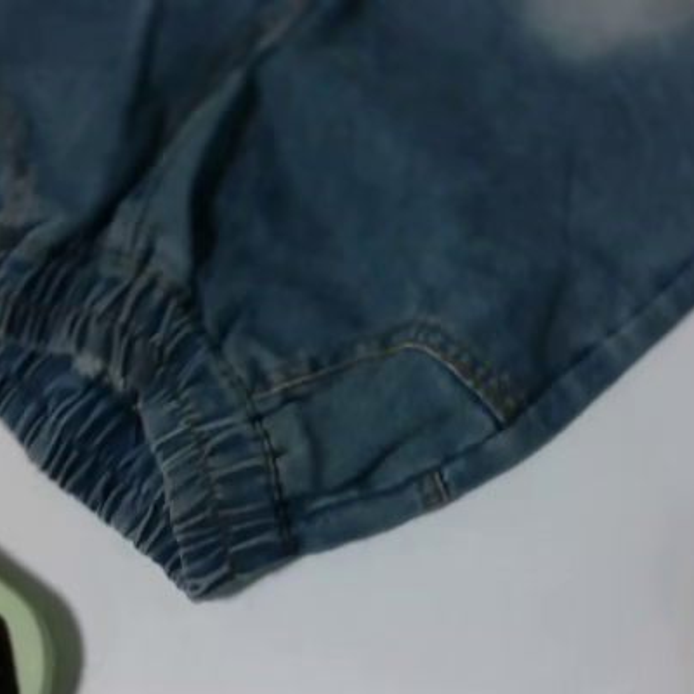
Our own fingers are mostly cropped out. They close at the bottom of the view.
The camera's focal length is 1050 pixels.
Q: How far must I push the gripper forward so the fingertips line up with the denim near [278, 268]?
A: approximately 10.5 inches
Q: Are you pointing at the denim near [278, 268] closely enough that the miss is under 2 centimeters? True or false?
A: false
